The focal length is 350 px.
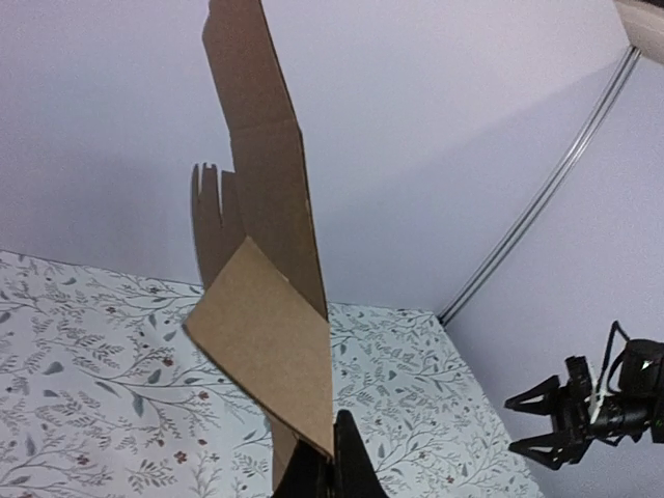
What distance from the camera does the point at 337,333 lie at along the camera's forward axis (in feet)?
2.322

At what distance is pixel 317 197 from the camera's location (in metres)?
0.593

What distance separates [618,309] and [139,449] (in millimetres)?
916

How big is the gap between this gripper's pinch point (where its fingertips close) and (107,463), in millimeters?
401

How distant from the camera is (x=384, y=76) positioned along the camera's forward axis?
483mm

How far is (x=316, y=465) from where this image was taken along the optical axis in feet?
0.223

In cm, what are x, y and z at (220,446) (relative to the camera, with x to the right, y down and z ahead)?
(-14.7, 27.3, 40.7)

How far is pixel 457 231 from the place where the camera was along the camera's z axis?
2.545 feet

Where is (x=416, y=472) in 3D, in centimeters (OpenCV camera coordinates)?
(15.0, 39.3, 50.8)

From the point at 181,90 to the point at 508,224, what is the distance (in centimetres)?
80.1

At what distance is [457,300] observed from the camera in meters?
0.965

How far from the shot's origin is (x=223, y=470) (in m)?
0.382

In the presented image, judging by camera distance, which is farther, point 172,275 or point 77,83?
point 172,275

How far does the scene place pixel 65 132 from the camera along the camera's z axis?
37.4cm

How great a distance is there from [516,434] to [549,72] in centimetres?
83.0

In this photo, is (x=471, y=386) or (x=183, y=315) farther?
(x=471, y=386)

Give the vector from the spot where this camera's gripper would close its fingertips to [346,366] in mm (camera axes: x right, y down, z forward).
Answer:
(31, 181, 552)

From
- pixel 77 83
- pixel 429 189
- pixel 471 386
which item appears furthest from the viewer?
pixel 471 386

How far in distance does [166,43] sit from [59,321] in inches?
16.39

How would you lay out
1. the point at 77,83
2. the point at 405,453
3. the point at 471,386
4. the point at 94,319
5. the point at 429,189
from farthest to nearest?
1. the point at 471,386
2. the point at 429,189
3. the point at 405,453
4. the point at 94,319
5. the point at 77,83

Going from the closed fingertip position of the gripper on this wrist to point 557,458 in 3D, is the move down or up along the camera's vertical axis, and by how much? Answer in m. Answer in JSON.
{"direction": "down", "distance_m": 0.204}

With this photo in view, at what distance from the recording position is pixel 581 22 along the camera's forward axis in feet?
1.638

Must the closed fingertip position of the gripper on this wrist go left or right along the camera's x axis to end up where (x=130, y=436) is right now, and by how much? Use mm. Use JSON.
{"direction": "left", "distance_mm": 251}

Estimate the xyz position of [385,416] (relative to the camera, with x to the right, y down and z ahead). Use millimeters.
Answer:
(102, 314, 585)

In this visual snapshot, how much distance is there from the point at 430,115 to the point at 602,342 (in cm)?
62.4

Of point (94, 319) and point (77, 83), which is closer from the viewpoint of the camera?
point (77, 83)

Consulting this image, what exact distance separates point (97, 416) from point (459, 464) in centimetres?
61.8
